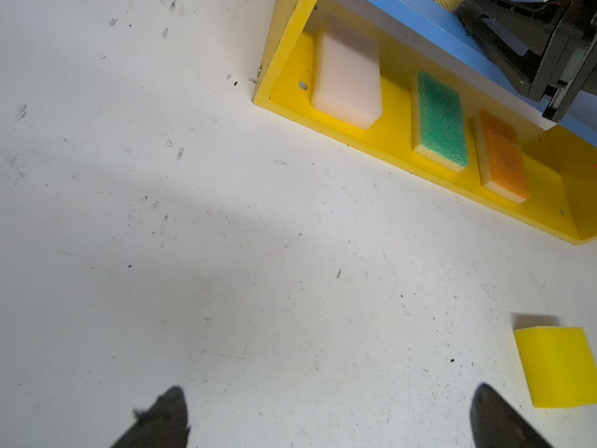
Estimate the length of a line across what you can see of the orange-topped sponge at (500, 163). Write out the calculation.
Real span ≈ 11.9 cm
Edges: (489, 112), (509, 200)
Apparent span = √((509 - 489)² + (200 - 112)²) = 90 px
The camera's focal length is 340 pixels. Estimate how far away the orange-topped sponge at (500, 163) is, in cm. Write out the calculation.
Depth = focal length × real span / apparent span = 340 × 11.9 / 90 = 45.0 cm
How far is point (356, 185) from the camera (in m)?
0.35
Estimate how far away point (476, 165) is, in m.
0.44
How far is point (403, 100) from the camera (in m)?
0.42
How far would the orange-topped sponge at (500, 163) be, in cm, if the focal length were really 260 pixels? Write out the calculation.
Depth = focal length × real span / apparent span = 260 × 11.9 / 90 = 34.4 cm
